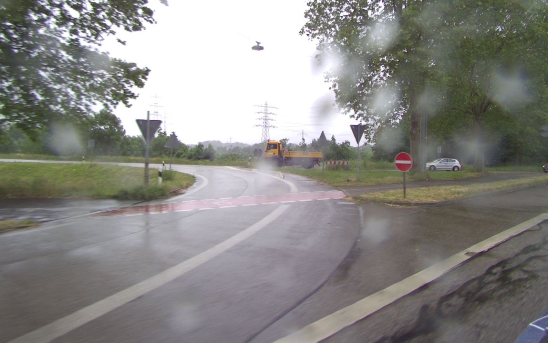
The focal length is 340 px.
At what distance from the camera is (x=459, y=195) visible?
1214 cm

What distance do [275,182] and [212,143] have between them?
3270 cm

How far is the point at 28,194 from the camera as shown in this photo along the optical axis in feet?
39.2

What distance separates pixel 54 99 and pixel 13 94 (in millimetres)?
2576

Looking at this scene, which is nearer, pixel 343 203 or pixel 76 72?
pixel 343 203

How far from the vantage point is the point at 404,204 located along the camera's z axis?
412 inches

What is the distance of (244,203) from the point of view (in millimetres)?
10903

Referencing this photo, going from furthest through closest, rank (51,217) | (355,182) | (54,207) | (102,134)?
(102,134)
(355,182)
(54,207)
(51,217)

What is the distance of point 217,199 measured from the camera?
12.3m

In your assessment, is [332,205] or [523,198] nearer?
[332,205]

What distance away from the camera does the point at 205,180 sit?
20.8 m

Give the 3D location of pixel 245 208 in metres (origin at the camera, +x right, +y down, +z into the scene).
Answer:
(-0.84, 1.02, 9.97)

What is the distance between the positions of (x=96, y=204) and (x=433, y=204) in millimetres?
10749

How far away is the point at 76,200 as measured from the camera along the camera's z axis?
1192cm

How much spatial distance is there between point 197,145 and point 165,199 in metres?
37.8

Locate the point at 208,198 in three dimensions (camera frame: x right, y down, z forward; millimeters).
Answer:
(-2409, 943, 12627)

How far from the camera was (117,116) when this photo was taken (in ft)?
186

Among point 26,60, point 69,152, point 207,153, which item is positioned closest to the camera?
point 26,60

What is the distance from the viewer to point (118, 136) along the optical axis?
2126 inches

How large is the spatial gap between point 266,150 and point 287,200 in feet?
91.8

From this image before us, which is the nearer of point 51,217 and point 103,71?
point 51,217

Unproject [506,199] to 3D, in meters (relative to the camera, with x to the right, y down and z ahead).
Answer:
(8.04, 0.93, 12.08)

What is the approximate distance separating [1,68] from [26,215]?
23.9 ft
